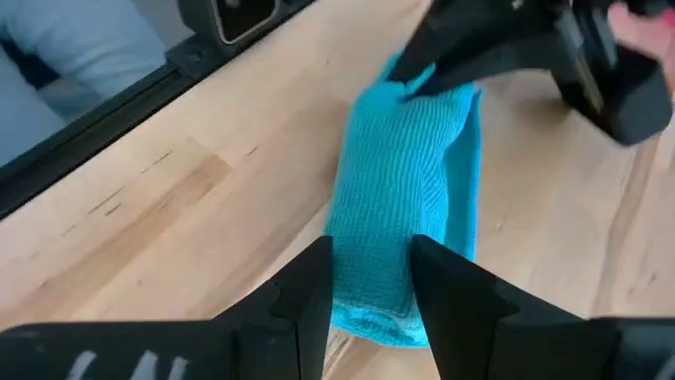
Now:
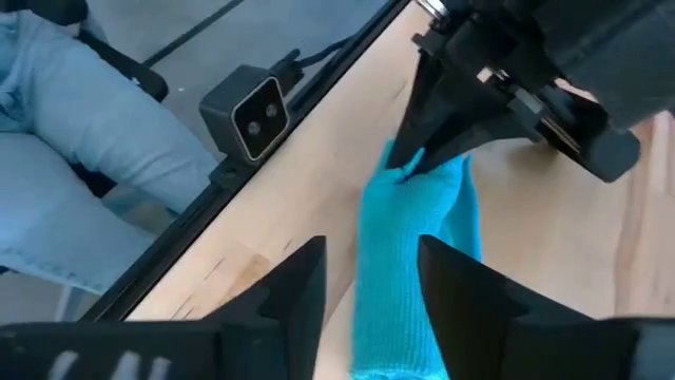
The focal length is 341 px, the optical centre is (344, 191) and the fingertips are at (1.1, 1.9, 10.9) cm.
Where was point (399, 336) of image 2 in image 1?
[377, 272]
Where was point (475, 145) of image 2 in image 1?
[498, 71]
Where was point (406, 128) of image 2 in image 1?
[420, 36]
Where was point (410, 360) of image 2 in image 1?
[387, 297]
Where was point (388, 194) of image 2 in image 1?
[387, 106]
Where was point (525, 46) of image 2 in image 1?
out of view
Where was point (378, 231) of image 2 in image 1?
[369, 145]
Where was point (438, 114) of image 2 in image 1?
[466, 17]
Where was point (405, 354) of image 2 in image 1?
[381, 290]
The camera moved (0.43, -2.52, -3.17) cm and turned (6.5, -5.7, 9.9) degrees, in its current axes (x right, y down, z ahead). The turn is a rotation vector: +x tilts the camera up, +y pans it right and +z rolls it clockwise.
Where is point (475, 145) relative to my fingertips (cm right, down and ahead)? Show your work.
Match in image 1: (498, 71)
Lens distortion: small
Corrected for the turn = (498, 71) rotated by (-6.5, 5.7, -9.9) degrees = (514, 81)
Disparity in y = 81 - 145 = -64 px
Pixels from centre = 81 - 191 = -110 px
Depth = (focal length * move down - pixels from centre * move ahead) / disparity = (341 * (-2.52) - (-110) * (-3.17)) / (-64) = (-859.32 - 348.7) / (-64) = -1208.02 / (-64) = 18.9 cm
Right of the camera = (x - centre x) * depth / focal length = (475 - 344) * 18.9 / 341 = 7.3 cm
Down from the camera = (y - centre y) * depth / focal length = (145 - 191) * 18.9 / 341 = -2.5 cm
From the fingertips = (right, down, depth) - fingertips = (7.3, -2.5, 18.9) - (1.1, 1.9, 10.9) = (6.2, -4.4, 8.0) cm
Is that point where the fingertips would close? no
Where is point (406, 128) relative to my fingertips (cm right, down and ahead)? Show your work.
Match in image 1: (420, 36)
Lens distortion: small
Corrected for the turn = (420, 36) rotated by (-6.5, 5.7, -9.9) degrees = (428, 64)
Disparity in y = 64 - 128 = -64 px
Pixels from centre = 64 - 191 = -127 px
Depth = (focal length * move down - pixels from centre * move ahead) / disparity = (341 * (-2.52) - (-127) * (-3.17)) / (-64) = (-859.32 - 402.59) / (-64) = -1261.91 / (-64) = 19.7 cm
Right of the camera = (x - centre x) * depth / focal length = (406 - 344) * 19.7 / 341 = 3.6 cm
Down from the camera = (y - centre y) * depth / focal length = (128 - 191) * 19.7 / 341 = -3.6 cm
From the fingertips = (right, down, depth) - fingertips = (3.6, -3.6, 19.7) - (1.1, 1.9, 10.9) = (2.5, -5.5, 8.8) cm
Is that point where the fingertips would close? no
